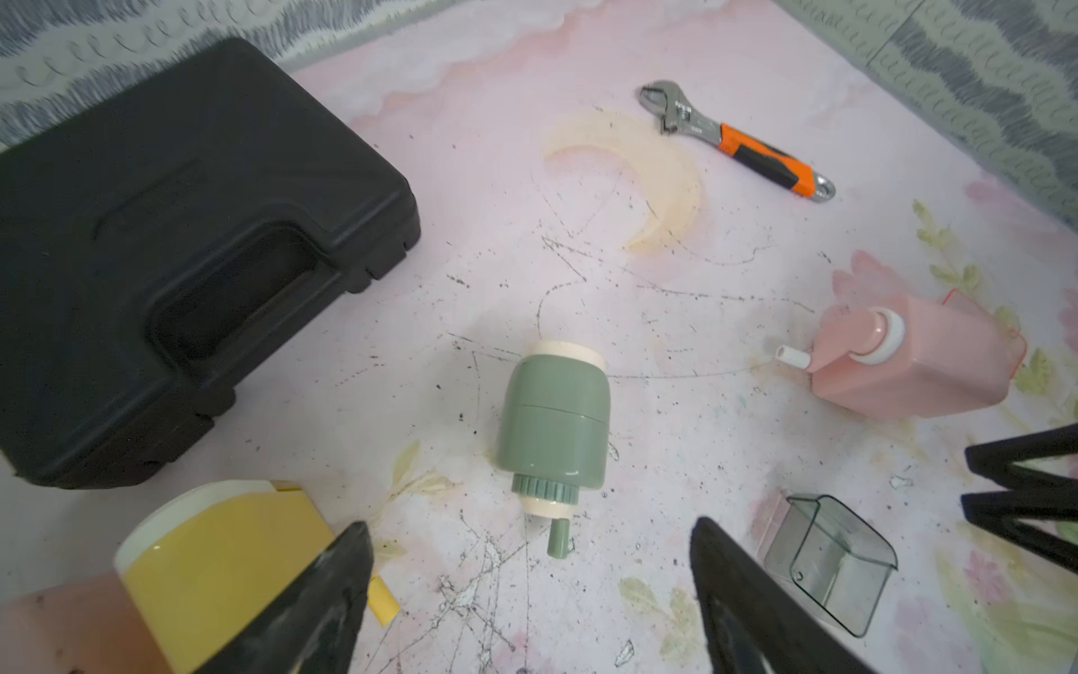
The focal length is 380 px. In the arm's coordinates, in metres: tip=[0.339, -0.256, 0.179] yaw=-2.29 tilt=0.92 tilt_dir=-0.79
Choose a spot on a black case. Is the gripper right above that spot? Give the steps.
Black case: at (200, 209)
Going straight down, the gripper lands at: (509, 527)
Gap right in the picture ≈ -0.186 m
Gap up in the picture ≈ 0.158 m
Picture right, in the arm's axes = (cos(yaw), sin(yaw)) = (cos(-2.29), sin(-2.29)) = (-0.659, -0.752)
Picture up, in the arm's axes = (-sin(yaw), cos(yaw)) = (0.752, -0.659)
Move = gap right · picture right + gap up · picture up = -0.186 · (-0.659, -0.752) + 0.158 · (0.752, -0.659) = (0.241, 0.036) m
New position = tip + move = (0.339, -0.256) + (0.241, 0.036) = (0.580, -0.220) m
Length of the move = √(0.241² + 0.036²) = 0.244 m
Lined up (within 0.02 m)? 0.244 ≥ 0.02, so no
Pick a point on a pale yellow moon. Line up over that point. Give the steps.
Pale yellow moon: at (612, 132)
Going straight down, the gripper lands at: (509, 527)
Gap right in the picture ≈ 0.091 m
Gap up in the picture ≈ 0.319 m
Picture right, in the arm's axes = (cos(yaw), sin(yaw)) = (cos(-2.29), sin(-2.29)) = (-0.659, -0.752)
Picture up, in the arm's axes = (-sin(yaw), cos(yaw)) = (0.752, -0.659)
Move = gap right · picture right + gap up · picture up = 0.091 · (-0.659, -0.752) + 0.319 · (0.752, -0.659) = (0.180, -0.279) m
New position = tip + move = (0.339, -0.256) + (0.180, -0.279) = (0.519, -0.535) m
Length of the move = √(0.180² + (-0.279)²) = 0.332 m
Lined up before moving (within 0.02 m)? 0.332 ≥ 0.02, so no
